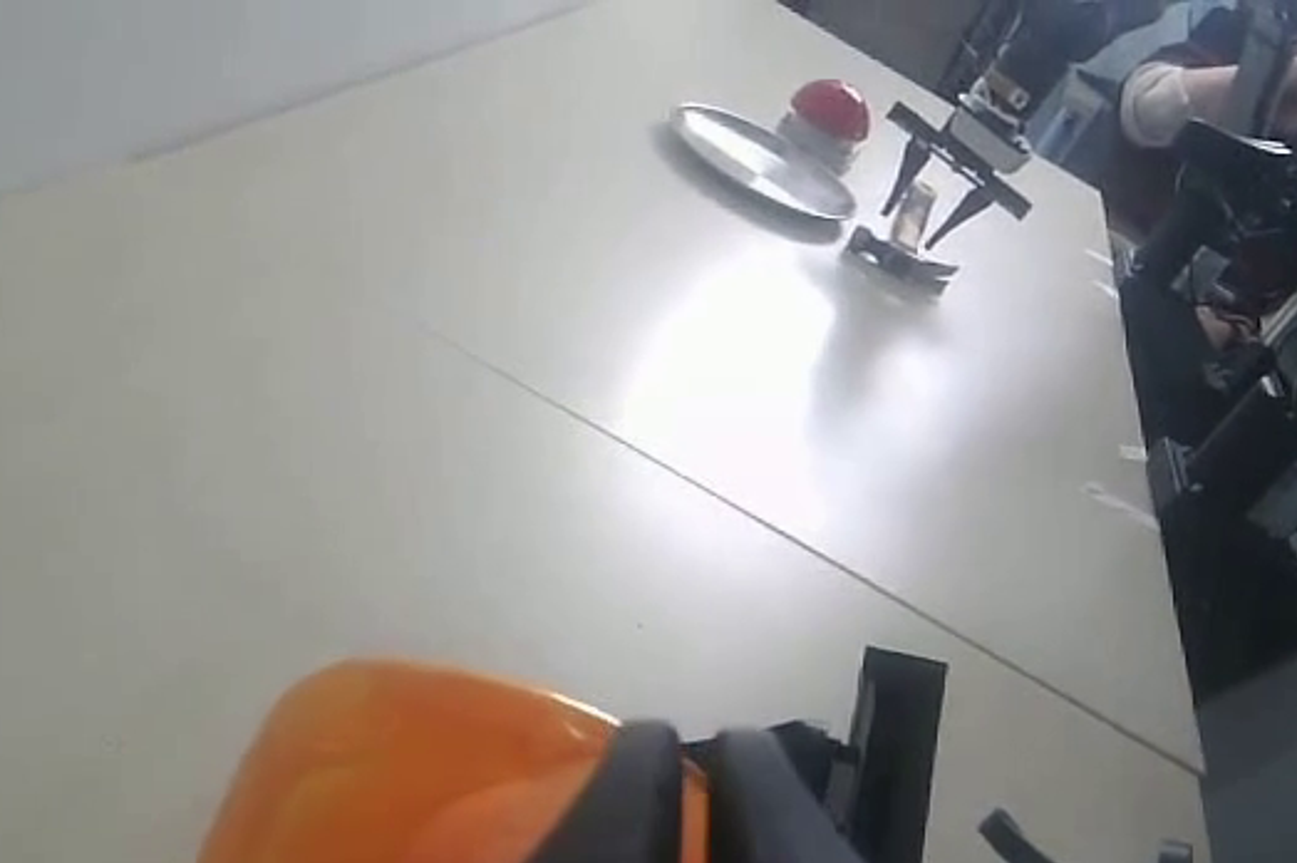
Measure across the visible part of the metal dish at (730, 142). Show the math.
Actual size ≈ 15.4 cm
Opposite edges: (674, 109), (851, 215)
Apparent size = √((851 − 674)² + (215 − 109)²) = 206 px
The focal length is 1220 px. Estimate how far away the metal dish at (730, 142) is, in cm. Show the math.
Distance from the camera = focal length × actual size ÷ apparent size = 1220 × 15.4 ÷ 206 = 91.2 cm
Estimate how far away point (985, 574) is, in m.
0.654
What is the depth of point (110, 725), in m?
0.383
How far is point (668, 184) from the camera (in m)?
0.846
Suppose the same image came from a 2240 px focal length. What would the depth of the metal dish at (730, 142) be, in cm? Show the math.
Distance from the camera = focal length × actual size ÷ apparent size = 2240 × 15.4 ÷ 206 = 167.5 cm
